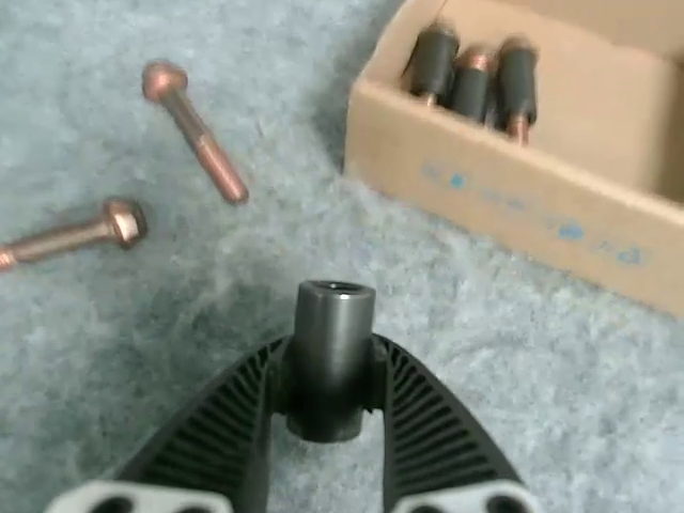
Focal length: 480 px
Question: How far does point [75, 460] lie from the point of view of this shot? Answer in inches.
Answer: 6.0 in

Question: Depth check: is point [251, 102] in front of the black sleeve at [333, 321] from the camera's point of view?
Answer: nope

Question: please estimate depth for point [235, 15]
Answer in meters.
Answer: 0.245 m

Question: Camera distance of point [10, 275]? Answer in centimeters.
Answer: 17.6 cm

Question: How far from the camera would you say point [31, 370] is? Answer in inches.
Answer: 6.4 in

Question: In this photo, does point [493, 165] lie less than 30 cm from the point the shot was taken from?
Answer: yep

